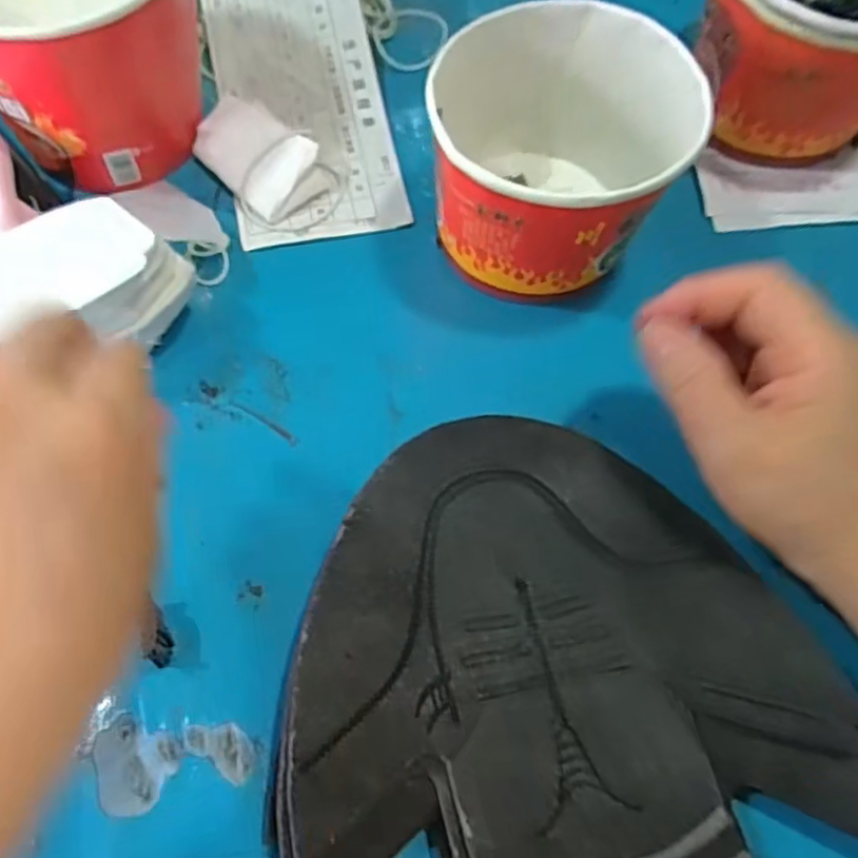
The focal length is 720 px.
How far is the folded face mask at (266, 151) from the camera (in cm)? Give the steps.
Opposite edges: (215, 105), (324, 193)
Actual size: about 7.8 cm
Apparent size = sqrt((324 - 215)^2 + (193 - 105)^2) = 140 px
Distance from the camera = focal length * actual size / apparent size = 720 * 7.8 / 140 = 40.1 cm
